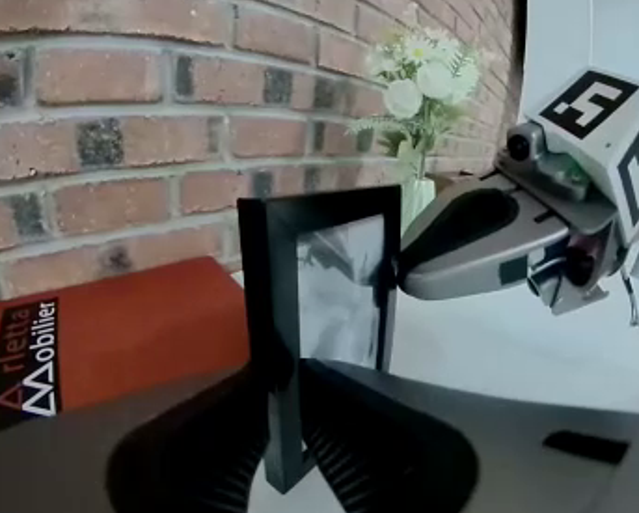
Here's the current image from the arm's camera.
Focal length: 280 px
does pixel (300, 237) sit closer to the lens than pixel (528, 310) does
Answer: Yes
Where along the depth axis is pixel (511, 325), counting from the camera?
Answer: Approximately 32.2 centimetres.
Could you tell me how far apart pixel (164, 360) and pixel (356, 68) really are?
Answer: approx 42.9 centimetres
Pixel (164, 360) is less than 10 centimetres from camera, true?
Answer: No
What distance is pixel (45, 45) from the camera at?
Answer: I'd say 11.7 centimetres.
